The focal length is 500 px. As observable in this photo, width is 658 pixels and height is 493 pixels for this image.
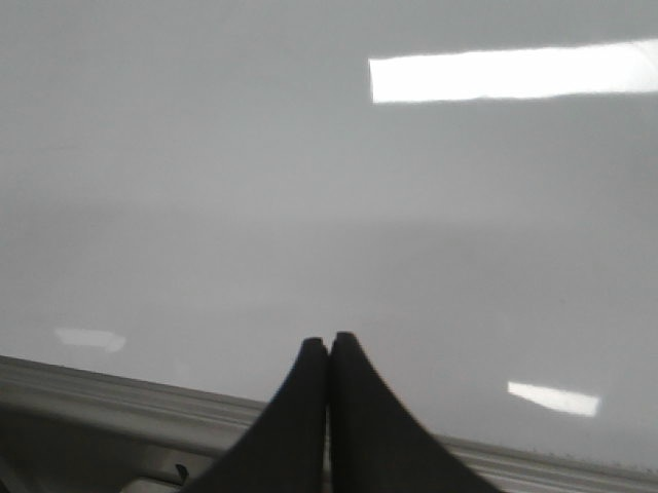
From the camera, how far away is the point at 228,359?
0.24m

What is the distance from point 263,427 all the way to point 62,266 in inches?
8.77

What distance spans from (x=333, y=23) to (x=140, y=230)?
13.6 cm

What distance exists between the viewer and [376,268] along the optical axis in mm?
223

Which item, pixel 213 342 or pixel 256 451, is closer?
pixel 256 451

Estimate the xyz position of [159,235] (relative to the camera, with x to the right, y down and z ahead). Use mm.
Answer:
(-85, 0, 247)

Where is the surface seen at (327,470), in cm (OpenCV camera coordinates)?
(-0.1, 4.3, 9.3)

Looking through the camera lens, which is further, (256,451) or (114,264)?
(114,264)

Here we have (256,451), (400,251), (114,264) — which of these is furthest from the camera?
(114,264)

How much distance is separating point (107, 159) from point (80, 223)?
3.5cm

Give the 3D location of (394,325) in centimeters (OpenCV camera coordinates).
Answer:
(2.7, 3.9, 22.0)

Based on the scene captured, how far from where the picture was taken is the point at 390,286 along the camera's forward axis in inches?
8.70

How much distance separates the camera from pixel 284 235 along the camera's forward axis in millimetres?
232

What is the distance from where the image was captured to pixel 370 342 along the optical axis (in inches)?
8.78

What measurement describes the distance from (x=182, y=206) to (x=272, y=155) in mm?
52

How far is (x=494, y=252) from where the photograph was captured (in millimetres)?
210

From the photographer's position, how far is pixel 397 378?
0.22 metres

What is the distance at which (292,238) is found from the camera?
0.23 m

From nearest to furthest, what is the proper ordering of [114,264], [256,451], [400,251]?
[256,451], [400,251], [114,264]

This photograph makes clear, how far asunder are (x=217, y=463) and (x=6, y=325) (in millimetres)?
245

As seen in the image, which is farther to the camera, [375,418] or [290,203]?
[290,203]

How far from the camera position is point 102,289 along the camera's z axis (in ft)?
0.83

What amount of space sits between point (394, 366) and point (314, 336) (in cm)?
3.8
